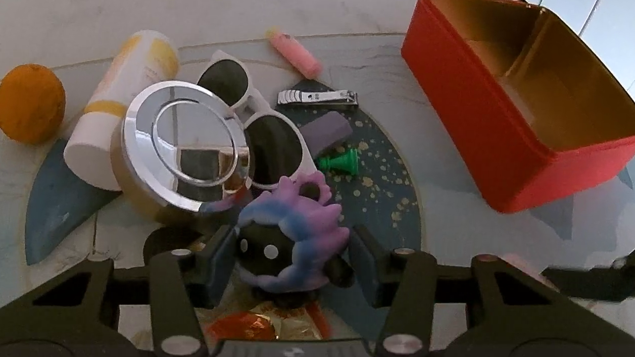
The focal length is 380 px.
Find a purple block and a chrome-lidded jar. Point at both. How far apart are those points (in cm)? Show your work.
Purple block: pixel (327, 131), depth ≈ 23.4 cm
Chrome-lidded jar: pixel (188, 146), depth ≈ 18.4 cm
Offset in the image plane ≈ 7.4 cm
Depth offset = 23.4 − 18.4 = 5.0 cm
Distance = √(offset in the image plane² + depth offset²) = √(7.4² + 5.0²) = 8.9 cm
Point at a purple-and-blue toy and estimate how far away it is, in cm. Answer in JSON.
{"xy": [291, 242], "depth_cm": 14.0}
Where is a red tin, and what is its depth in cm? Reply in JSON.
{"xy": [488, 115], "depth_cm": 21.9}
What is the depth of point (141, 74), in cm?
21.3
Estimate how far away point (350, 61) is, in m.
0.307
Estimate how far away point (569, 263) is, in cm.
20.0
